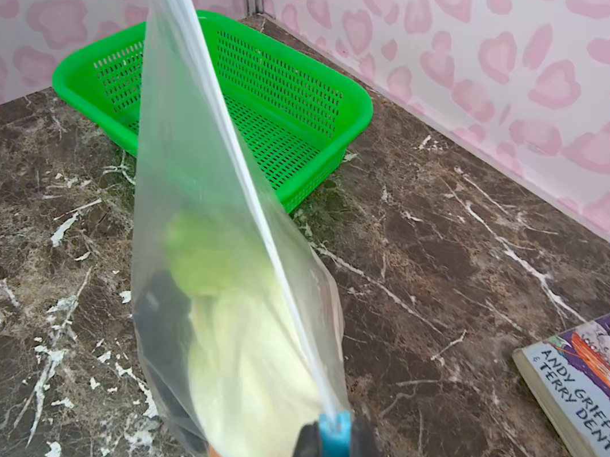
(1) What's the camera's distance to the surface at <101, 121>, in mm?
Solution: roughly 459 millimeters
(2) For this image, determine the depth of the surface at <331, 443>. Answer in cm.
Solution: roughly 8.5 centimeters
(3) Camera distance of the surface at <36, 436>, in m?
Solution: roughly 0.354 meters
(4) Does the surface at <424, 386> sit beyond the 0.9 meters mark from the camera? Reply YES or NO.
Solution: NO
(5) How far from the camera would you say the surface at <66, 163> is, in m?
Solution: roughly 0.553 meters
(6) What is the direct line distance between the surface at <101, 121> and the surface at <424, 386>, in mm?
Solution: roughly 449 millimeters
